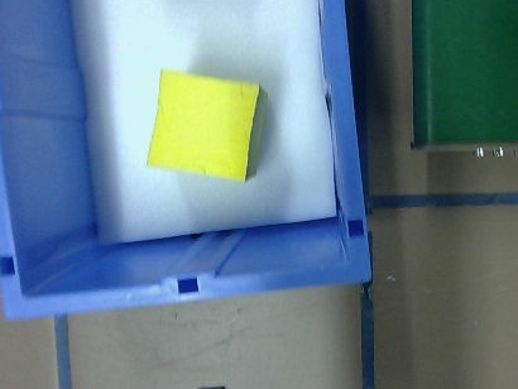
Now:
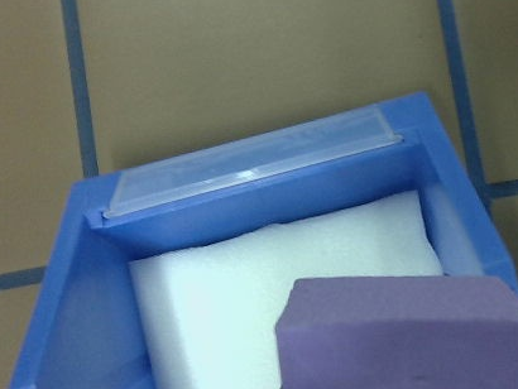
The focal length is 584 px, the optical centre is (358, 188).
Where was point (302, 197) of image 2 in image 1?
out of view
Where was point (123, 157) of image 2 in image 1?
out of view
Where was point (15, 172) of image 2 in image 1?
out of view
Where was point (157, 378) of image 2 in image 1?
out of view
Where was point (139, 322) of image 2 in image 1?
out of view
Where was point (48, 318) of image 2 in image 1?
out of view
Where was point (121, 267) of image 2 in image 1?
out of view
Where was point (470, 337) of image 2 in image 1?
out of view
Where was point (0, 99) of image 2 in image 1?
out of view
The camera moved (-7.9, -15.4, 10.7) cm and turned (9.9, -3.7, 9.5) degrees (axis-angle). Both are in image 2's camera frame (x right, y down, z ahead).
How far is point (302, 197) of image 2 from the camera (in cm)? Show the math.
Same point in image 1: out of view, so can't triangulate
Estimated depth ~ 32.0 cm
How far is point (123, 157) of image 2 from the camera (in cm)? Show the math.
Same point in image 1: out of view, so can't triangulate
Estimated depth ~ 37.4 cm
